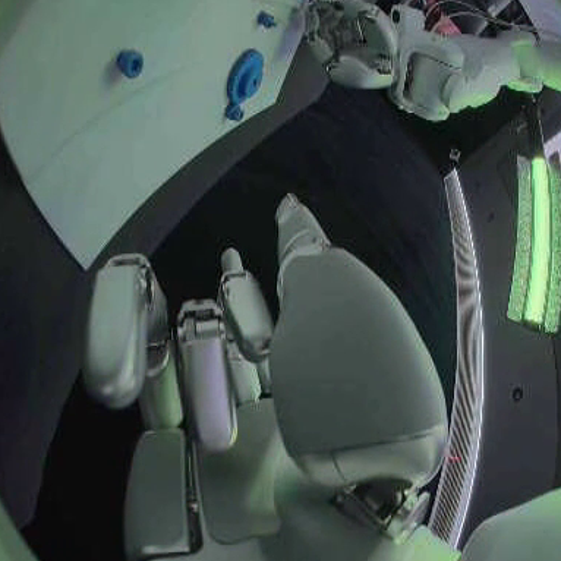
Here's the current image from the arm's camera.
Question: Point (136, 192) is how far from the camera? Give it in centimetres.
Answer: 17.3 cm

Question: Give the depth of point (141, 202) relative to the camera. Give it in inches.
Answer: 7.5 in

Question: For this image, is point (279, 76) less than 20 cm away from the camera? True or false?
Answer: false

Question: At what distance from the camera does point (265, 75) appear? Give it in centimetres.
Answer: 25.4 cm

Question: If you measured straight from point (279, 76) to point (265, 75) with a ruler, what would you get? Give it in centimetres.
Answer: 6.0 cm

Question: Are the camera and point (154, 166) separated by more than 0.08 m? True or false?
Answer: true

